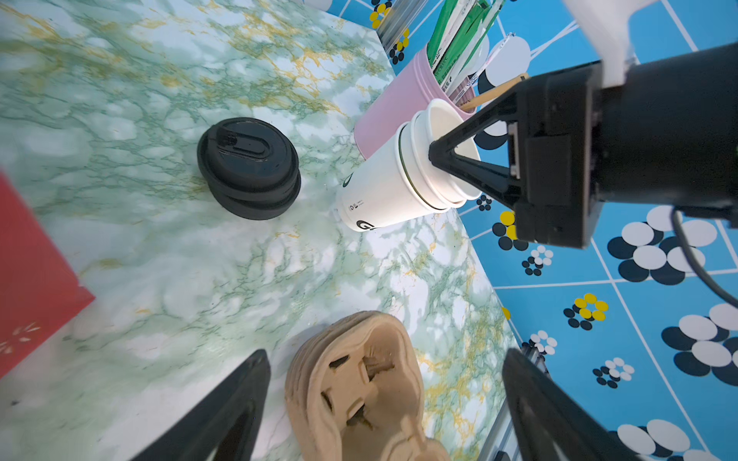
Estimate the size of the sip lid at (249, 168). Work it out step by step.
Physical span ~ 8.6 cm
Endpoints: (210, 188), (293, 146)
Apparent span = sqrt((293 - 210)**2 + (188 - 146)**2) = 93 px
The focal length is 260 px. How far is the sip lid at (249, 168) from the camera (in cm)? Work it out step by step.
Depth = focal length * physical span / apparent span = 260 * 8.6 / 93 = 24.0 cm
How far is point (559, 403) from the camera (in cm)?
6.8
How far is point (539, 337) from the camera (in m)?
0.52
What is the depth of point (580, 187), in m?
0.10
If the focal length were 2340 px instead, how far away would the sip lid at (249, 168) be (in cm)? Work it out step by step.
Depth = focal length * physical span / apparent span = 2340 * 8.6 / 93 = 216.4 cm
